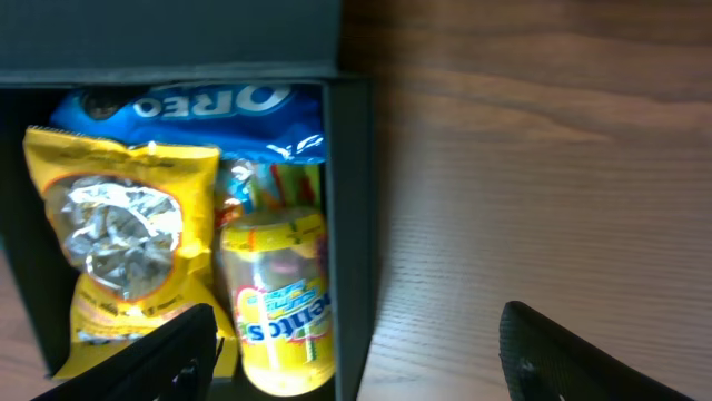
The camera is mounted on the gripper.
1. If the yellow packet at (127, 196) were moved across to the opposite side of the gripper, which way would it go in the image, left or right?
right
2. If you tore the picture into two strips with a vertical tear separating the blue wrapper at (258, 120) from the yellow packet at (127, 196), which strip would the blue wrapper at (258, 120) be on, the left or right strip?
right
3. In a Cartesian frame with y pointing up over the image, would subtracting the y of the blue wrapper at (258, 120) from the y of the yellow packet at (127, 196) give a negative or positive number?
negative
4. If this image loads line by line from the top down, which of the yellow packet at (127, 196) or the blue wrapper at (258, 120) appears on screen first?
the blue wrapper
